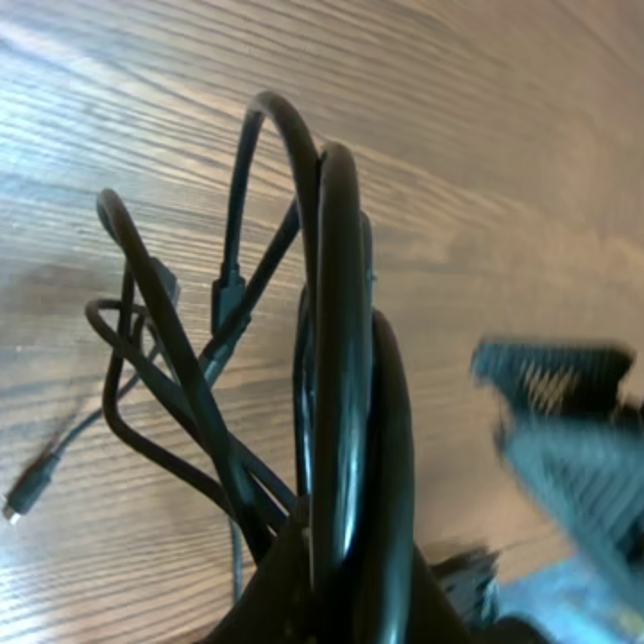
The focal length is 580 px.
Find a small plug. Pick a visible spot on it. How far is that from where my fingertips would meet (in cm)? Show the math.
Where the fingertips would meet: pixel (352, 528), depth ≈ 9.5 cm
Small plug: pixel (31, 483), depth ≈ 31.9 cm
Ahead = object depth − fingertip depth = 31.9 − 9.5 = 22.4 cm
Right of the fingertips ≈ -18.0 cm
Down from the fingertips ≈ 5.5 cm
Distance = √(ahead² + right² + down²) = √(22.4² + (-18.0)² + 5.5²) = 29.3 cm
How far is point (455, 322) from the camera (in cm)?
54.4
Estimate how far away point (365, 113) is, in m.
0.436
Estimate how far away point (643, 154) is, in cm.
74.9
